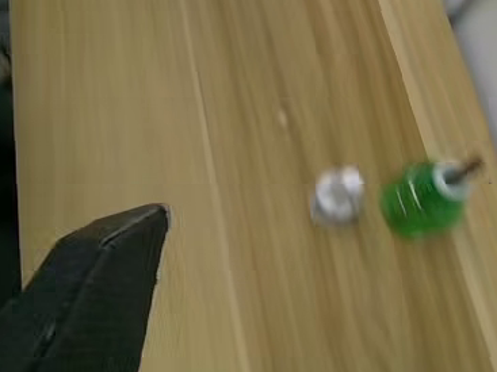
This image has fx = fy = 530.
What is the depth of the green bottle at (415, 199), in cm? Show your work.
True span ≈ 4.9 cm
Edge pixels: (380, 202), (467, 195)
Apparent span = √((467 - 380)² + (202 - 195)²) = 87 px
Distance = focal length · true span / apparent span = 530 · 4.9 / 87 = 29.9 cm
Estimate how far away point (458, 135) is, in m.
0.35
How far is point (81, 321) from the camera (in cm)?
6.6
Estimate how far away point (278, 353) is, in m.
0.27
